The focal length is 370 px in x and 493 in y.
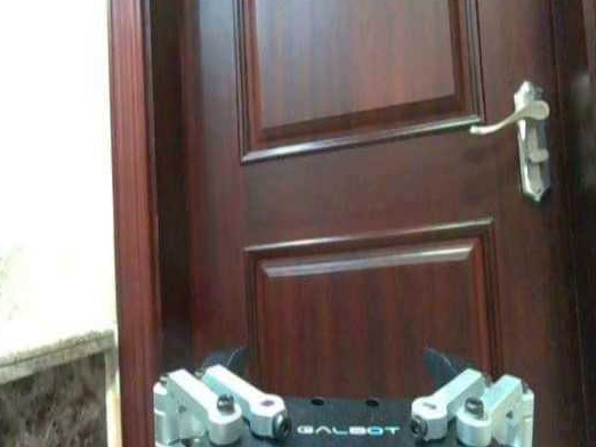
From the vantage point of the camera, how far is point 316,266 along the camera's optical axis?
2.259 feet

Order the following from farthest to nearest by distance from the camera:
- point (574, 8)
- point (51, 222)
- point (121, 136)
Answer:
point (51, 222) → point (121, 136) → point (574, 8)

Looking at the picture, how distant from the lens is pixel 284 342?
2.294ft

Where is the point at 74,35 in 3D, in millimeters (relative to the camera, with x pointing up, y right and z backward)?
(286, -452, -782)

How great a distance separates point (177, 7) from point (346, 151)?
1.344ft

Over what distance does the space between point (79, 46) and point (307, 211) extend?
530mm

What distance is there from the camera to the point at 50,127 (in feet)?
2.59

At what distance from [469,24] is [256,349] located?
58.4 centimetres

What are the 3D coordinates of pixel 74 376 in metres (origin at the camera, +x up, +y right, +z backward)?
(-0.181, -0.350, -0.597)

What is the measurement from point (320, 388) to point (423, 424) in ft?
1.85

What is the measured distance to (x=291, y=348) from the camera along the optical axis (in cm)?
69.5

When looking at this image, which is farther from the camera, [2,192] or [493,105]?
[2,192]

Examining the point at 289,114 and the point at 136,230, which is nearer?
the point at 136,230

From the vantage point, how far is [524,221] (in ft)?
1.96

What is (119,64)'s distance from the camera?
679 millimetres

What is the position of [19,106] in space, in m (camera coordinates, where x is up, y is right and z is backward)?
(0.184, -0.584, -0.814)

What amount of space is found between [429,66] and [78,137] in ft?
2.26

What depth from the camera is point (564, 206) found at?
1.898 feet

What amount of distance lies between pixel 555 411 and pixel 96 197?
87.4cm

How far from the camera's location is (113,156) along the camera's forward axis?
671 mm

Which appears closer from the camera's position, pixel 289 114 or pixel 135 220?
pixel 135 220

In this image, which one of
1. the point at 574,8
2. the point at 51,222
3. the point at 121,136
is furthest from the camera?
the point at 51,222

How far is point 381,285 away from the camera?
65.7 centimetres
